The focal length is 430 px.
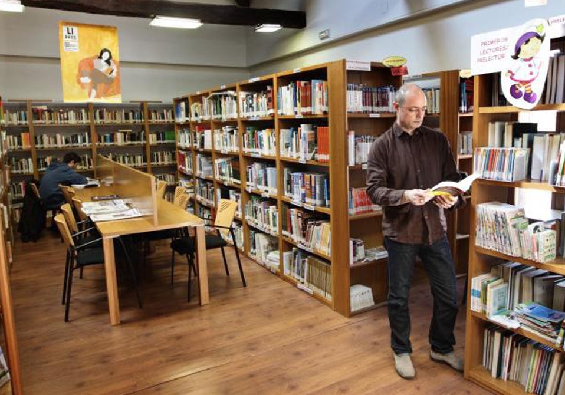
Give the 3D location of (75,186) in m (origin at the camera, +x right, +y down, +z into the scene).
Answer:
(-3.03, -0.17, 6.48)

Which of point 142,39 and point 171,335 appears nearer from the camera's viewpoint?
point 171,335

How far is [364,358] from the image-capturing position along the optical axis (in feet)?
10.3

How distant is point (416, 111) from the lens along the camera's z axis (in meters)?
2.60

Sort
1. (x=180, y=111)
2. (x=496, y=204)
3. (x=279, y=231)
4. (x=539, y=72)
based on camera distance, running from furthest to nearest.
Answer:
1. (x=180, y=111)
2. (x=279, y=231)
3. (x=496, y=204)
4. (x=539, y=72)

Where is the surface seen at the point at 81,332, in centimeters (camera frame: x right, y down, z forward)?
(-170, 114, 379)

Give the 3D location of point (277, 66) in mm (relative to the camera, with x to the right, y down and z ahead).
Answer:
(-98, -2662, 8740)

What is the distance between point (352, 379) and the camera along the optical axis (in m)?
2.88

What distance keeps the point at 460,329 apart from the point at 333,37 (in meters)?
4.77

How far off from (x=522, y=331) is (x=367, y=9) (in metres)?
4.76

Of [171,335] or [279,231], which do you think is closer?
[171,335]

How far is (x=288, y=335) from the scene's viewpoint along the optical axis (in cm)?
355

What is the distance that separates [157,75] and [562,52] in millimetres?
8138

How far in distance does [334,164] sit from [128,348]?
222 cm

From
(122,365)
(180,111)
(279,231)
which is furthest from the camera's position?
(180,111)

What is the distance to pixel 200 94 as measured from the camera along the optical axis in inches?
286

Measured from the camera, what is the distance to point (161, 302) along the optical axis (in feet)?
14.3

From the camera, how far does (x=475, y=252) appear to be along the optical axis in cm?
266

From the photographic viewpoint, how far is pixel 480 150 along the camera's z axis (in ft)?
8.30

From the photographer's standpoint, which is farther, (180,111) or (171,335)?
(180,111)

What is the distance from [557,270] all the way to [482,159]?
0.72m

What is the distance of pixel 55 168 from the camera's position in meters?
6.57

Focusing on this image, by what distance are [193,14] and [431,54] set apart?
3906 mm
